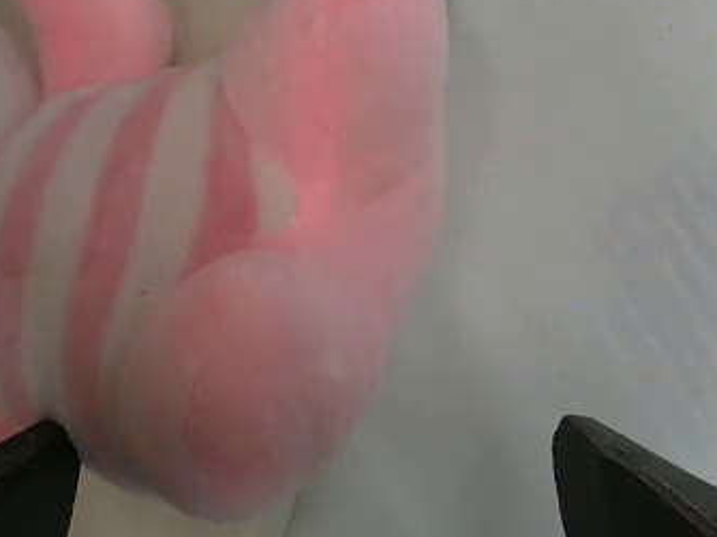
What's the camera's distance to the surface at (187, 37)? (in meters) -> 0.202 meters.
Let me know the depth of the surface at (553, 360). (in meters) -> 0.203 meters.
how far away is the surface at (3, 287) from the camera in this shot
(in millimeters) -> 141 millimeters.
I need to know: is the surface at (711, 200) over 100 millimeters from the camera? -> Yes.
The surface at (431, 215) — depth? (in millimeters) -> 160 millimeters.
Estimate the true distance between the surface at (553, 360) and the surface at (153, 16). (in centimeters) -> 12.1 centimeters.
